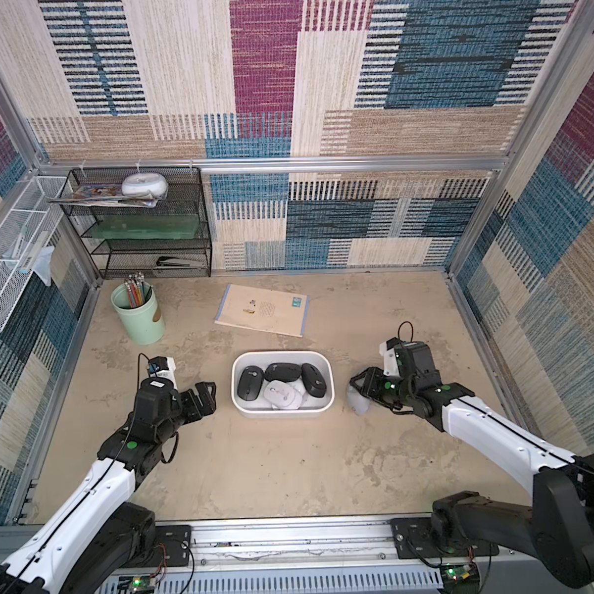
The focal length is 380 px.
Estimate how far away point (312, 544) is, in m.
0.758
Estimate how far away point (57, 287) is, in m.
1.055
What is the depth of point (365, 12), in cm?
72.1
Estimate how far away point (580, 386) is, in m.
0.780
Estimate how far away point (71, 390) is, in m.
0.982
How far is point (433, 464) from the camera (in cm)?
85.3
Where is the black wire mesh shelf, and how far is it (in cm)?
(170, 238), 94.9 cm
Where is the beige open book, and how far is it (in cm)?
(242, 307), 112.9 cm
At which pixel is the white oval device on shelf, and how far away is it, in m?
(155, 184), 0.896 m
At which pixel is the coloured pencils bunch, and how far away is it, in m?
(137, 291), 0.975 m
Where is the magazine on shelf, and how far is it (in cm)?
(104, 195), 93.4 cm
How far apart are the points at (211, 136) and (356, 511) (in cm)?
91.2
